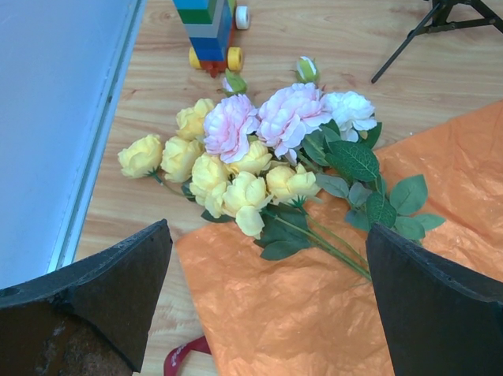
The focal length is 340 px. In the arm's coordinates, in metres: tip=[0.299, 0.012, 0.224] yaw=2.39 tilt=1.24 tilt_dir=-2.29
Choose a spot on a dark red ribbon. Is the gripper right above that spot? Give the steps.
Dark red ribbon: pixel (199, 344)
Where the gripper would land: (290, 278)
Offset right in the picture: about -0.089 m
Offset up in the picture: about -0.063 m
Picture right, in the arm's axes = (cos(yaw), sin(yaw)) = (cos(2.39), sin(2.39)) = (-0.731, 0.683)
Picture up, in the arm's axes = (-sin(yaw), cos(yaw)) = (-0.683, -0.731)
Move = offset right * picture right + offset up * picture up = -0.089 * (-0.731, 0.683) + (-0.063) * (-0.683, -0.731) = (0.108, -0.015) m
New position = tip + move = (0.299, 0.012) + (0.108, -0.015) = (0.407, -0.003) m
Length of the move = sqrt(0.108^2 + (-0.015)^2) = 0.109 m
Lined up (within 0.02 m)? 0.109 >= 0.02, so no
